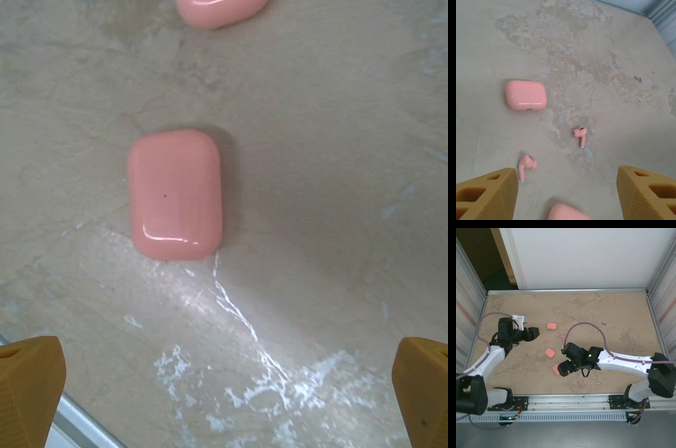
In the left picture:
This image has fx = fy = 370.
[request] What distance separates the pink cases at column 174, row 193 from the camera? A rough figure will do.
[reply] 16 centimeters.
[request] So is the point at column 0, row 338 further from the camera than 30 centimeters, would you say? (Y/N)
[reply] N.
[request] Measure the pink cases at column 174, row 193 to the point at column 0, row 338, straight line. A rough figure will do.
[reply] 14 centimeters.
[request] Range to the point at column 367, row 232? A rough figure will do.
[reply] 16 centimeters.
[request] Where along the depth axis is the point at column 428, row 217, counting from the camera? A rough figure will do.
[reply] 16 centimeters.
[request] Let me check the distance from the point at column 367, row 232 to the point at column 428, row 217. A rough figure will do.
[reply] 3 centimeters.
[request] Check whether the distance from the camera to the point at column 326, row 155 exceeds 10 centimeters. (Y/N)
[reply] Y.
